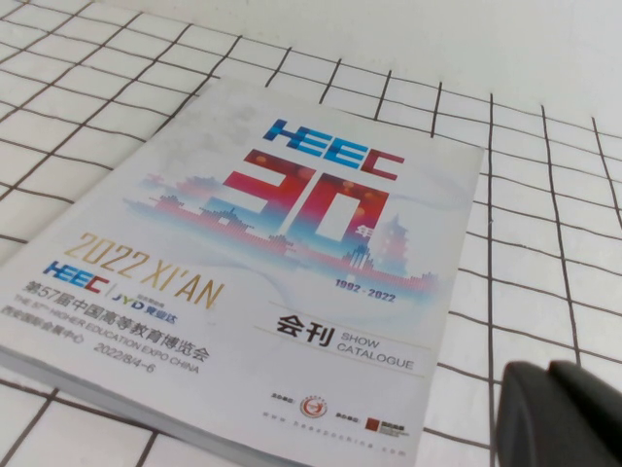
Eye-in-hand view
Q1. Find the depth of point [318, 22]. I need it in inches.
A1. Approx. 21.8 inches

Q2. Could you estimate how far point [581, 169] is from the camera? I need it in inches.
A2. Approx. 19.3 inches

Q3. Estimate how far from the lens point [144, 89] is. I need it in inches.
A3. Approx. 18.5 inches

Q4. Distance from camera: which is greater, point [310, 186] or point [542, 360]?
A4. Point [310, 186]

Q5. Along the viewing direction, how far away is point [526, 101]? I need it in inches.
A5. Approx. 22.2 inches

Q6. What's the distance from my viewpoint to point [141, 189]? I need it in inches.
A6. Approx. 14.0 inches

